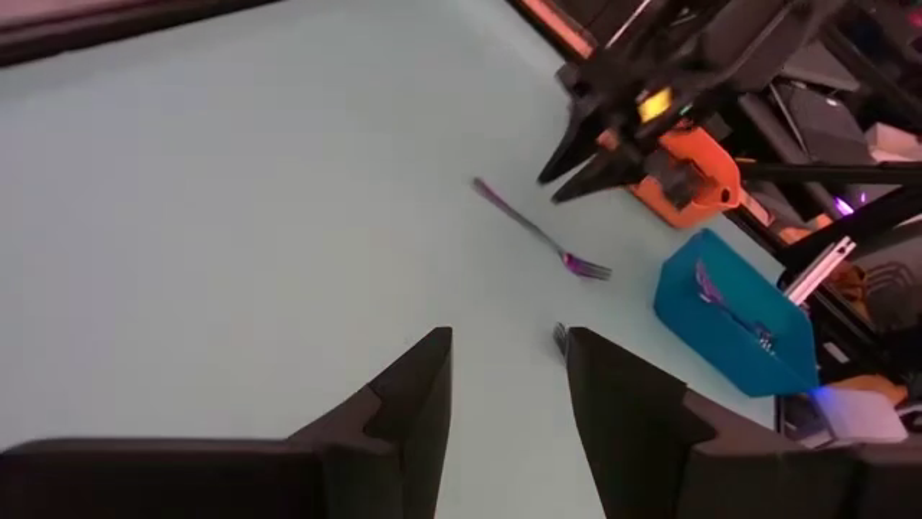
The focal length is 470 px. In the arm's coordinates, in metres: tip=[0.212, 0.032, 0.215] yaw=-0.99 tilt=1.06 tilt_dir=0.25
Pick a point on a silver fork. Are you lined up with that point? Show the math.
Silver fork: at (591, 271)
Going straight down, the gripper lands at: (288, 495)
Error right in the image ~ 0.272 m
Error up in the image ~ 0.246 m
Image right, in the arm's axes = (cos(yaw), sin(yaw)) = (cos(-0.99), sin(-0.99)) = (0.549, -0.836)
Image up, in the arm's axes = (-sin(yaw), cos(yaw)) = (0.836, 0.549)
Move = error right * image right + error up * image up = 0.272 * (0.549, -0.836) + 0.246 * (0.836, 0.549) = (0.355, -0.092) m
Goal = tip + move = (0.212, 0.032) + (0.355, -0.092) = (0.567, -0.060) m
Length of the move = sqrt(0.355**2 + (-0.092)**2) = 0.367 m
Lined up (within 0.02 m)? 0.367 >= 0.02, so no
